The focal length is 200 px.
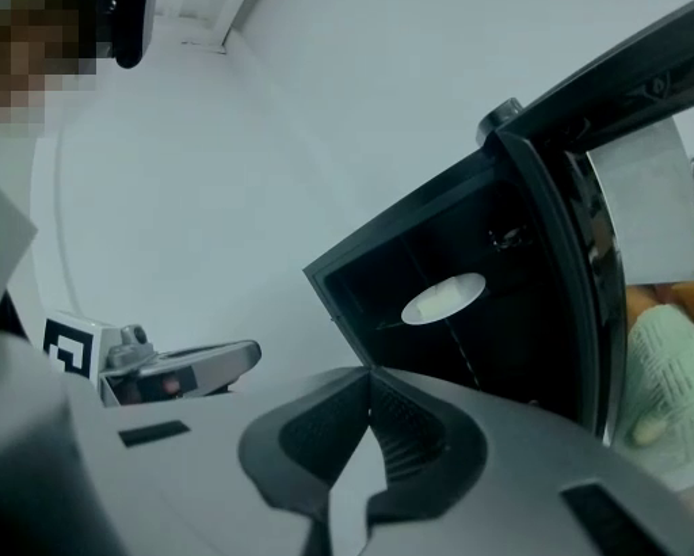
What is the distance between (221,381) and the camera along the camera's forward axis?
0.488ft

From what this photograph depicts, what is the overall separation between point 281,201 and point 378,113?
1.670ft

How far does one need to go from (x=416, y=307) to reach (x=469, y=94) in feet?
2.02

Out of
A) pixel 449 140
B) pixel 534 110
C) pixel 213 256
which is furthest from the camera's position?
pixel 213 256

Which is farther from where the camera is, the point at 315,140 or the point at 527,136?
the point at 315,140

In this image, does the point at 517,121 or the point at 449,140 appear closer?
the point at 517,121

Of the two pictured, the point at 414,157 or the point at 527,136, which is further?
the point at 414,157

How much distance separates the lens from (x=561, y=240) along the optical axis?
0.303 ft

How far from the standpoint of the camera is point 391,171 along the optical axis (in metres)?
0.65

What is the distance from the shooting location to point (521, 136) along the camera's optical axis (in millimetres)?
83

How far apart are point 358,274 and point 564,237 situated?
1.097 feet

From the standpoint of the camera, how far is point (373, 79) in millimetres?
537

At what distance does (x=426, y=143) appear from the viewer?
536 mm

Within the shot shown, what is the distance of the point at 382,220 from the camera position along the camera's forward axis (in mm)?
239

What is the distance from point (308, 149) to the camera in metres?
0.83

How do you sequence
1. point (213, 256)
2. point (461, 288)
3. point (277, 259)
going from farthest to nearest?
point (277, 259) > point (213, 256) > point (461, 288)

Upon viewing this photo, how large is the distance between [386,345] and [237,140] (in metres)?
1.00

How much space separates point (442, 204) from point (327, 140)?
0.77 meters

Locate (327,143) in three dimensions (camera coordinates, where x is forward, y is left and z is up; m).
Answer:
(0.757, 0.094, 0.553)

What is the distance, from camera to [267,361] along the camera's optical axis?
0.62m

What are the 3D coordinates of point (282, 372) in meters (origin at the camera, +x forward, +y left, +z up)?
(0.633, 0.213, -0.304)

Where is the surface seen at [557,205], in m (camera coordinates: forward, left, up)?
(0.085, -0.132, 0.046)

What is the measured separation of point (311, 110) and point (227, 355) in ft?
3.21
